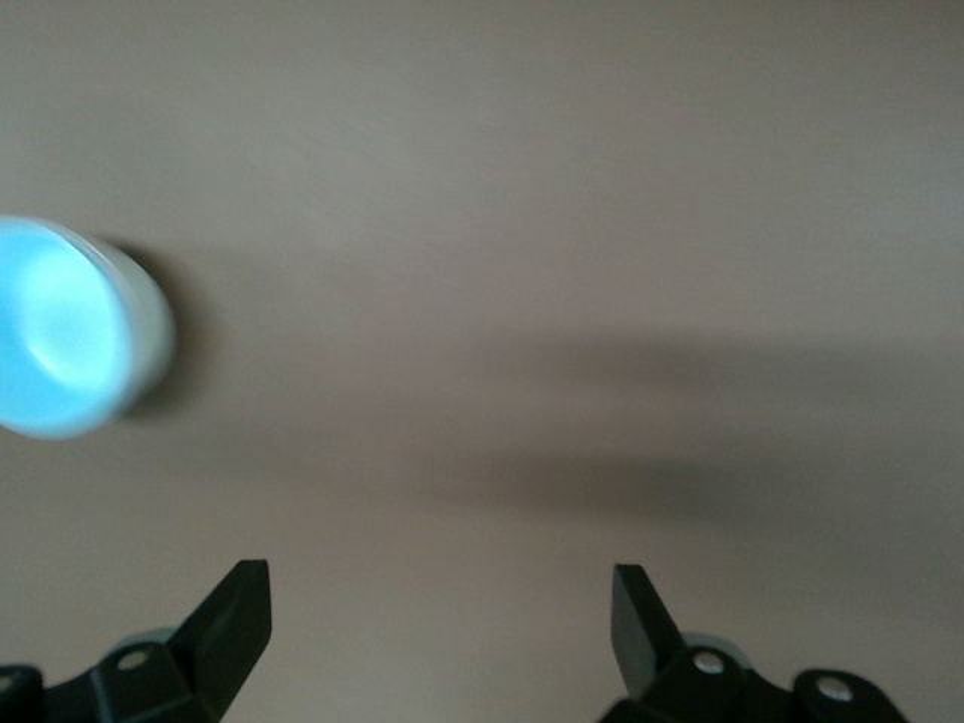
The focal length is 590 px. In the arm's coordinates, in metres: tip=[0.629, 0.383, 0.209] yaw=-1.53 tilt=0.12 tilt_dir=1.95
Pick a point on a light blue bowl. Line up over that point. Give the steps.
Light blue bowl: pixel (85, 317)
Where the gripper would land: (502, 406)
Offset right in the picture ≈ -0.267 m
Offset up in the picture ≈ 0.058 m
Picture right, in the arm's axes = (cos(yaw), sin(yaw)) = (cos(-1.53), sin(-1.53)) = (0.041, -0.999)
Picture up, in the arm's axes = (-sin(yaw), cos(yaw)) = (0.999, 0.041)
Move = offset right * picture right + offset up * picture up = -0.267 * (0.041, -0.999) + 0.058 * (0.999, 0.041) = (0.047, 0.269) m
Goal = tip + move = (0.629, 0.383) + (0.047, 0.269) = (0.676, 0.652) m
Length of the move = sqrt(0.047^2 + 0.269^2) = 0.273 m
Lined up before the move (within 0.02 m)? 0.273 >= 0.02, so no
